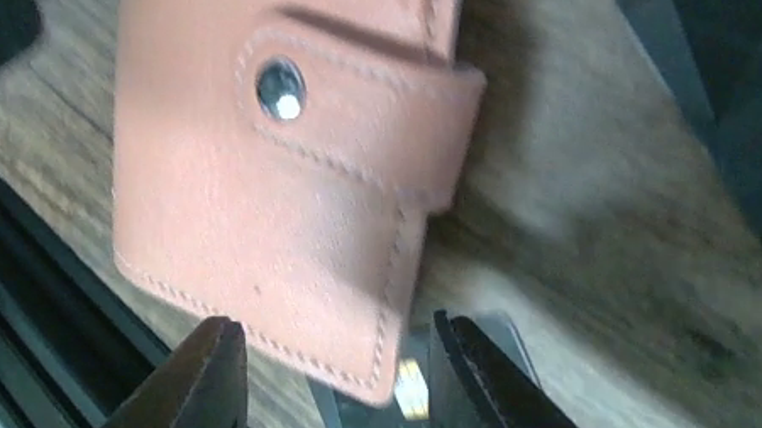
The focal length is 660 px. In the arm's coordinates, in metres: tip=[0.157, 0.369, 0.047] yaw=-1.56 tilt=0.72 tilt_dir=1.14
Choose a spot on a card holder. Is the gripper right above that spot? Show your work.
Card holder: pixel (297, 105)
Where the gripper would land: (404, 312)
Gap right in the picture ≈ -0.017 m
Gap up in the picture ≈ 0.033 m
Picture right, in the arm's axes = (cos(yaw), sin(yaw)) = (cos(-1.56), sin(-1.56)) = (0.011, -1.000)
Picture up, in the arm's axes = (-sin(yaw), cos(yaw)) = (1.000, 0.011)
Move = gap right × picture right + gap up × picture up = -0.017 × (0.011, -1.000) + 0.033 × (1.000, 0.011) = (0.033, 0.017) m
New position = tip + move = (0.157, 0.369) + (0.033, 0.017) = (0.190, 0.386) m
Length of the move = √(0.033² + 0.017²) = 0.037 m
Lined up (within 0.02 m)? 0.037 ≥ 0.02, so no
